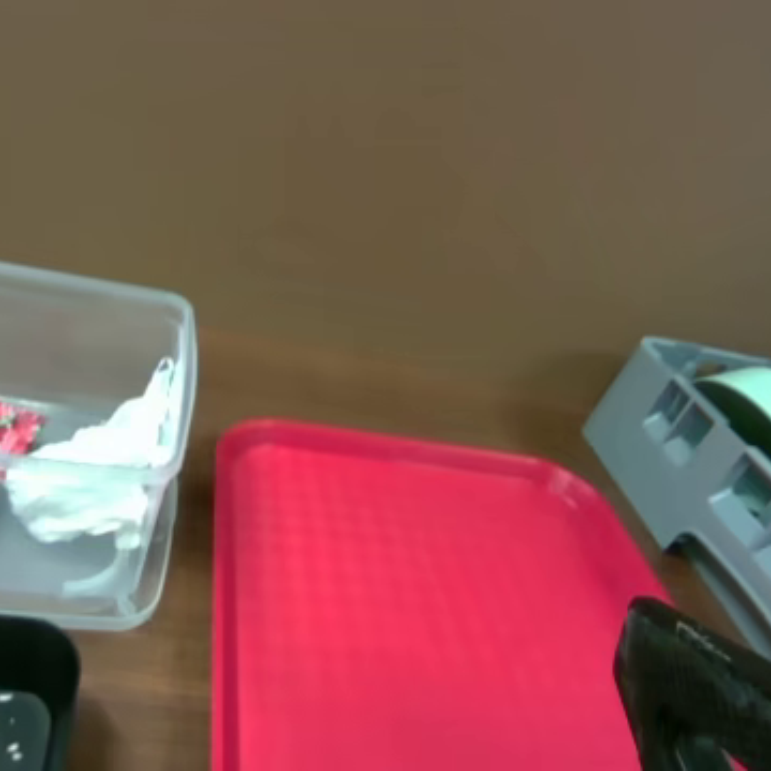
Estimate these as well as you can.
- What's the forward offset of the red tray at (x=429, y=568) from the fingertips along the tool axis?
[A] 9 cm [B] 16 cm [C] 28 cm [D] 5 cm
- [C]
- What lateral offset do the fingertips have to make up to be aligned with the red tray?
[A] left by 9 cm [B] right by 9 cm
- [B]
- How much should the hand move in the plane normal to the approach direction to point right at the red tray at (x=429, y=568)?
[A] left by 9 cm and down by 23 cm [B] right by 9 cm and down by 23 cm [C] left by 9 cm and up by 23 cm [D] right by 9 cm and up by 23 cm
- [B]
